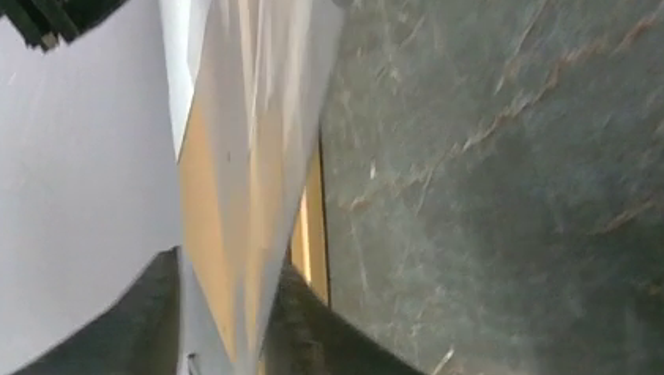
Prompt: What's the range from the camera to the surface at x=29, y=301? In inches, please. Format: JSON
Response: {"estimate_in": 26.5}

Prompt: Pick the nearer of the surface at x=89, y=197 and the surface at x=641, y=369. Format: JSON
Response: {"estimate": "surface at x=641, y=369"}

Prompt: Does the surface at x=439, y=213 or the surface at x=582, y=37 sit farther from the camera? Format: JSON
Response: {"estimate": "surface at x=439, y=213"}

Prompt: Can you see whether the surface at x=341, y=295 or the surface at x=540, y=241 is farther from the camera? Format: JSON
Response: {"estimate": "surface at x=341, y=295"}

